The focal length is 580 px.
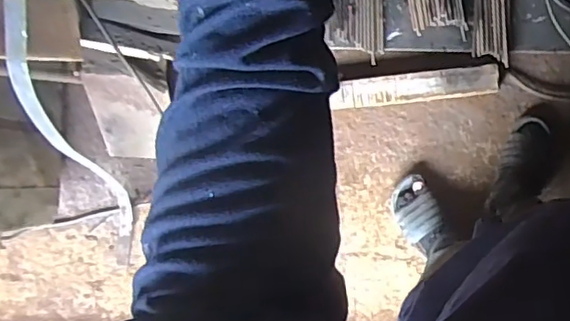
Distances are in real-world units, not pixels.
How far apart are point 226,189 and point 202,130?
0.099 feet

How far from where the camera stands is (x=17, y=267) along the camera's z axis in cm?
141.5

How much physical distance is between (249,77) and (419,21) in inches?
25.90

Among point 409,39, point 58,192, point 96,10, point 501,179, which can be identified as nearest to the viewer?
point 409,39

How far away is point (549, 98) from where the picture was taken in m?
1.210

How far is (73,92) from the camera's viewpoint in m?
1.321

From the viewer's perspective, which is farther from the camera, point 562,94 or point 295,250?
point 562,94

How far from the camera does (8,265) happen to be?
140.6cm

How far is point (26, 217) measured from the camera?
1.205 metres

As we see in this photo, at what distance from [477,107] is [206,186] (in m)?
1.085

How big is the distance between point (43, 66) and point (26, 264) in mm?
583

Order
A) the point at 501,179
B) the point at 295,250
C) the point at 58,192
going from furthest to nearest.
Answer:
1. the point at 58,192
2. the point at 501,179
3. the point at 295,250

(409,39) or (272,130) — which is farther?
(409,39)

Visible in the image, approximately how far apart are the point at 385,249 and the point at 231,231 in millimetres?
1068

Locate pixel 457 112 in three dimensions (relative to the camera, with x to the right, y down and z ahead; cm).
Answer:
(38.7, -10.9, 125.6)

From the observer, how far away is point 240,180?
0.904 feet

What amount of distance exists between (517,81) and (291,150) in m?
1.084

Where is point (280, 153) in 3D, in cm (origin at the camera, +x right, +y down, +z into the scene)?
(-0.1, -0.3, 27.8)

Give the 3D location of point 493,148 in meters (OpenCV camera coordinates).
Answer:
(0.468, -0.028, 1.247)

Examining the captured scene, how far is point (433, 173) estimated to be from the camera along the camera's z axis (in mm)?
1271

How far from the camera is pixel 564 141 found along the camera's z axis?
3.982 ft

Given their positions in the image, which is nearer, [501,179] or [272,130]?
[272,130]

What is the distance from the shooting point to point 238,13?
263mm
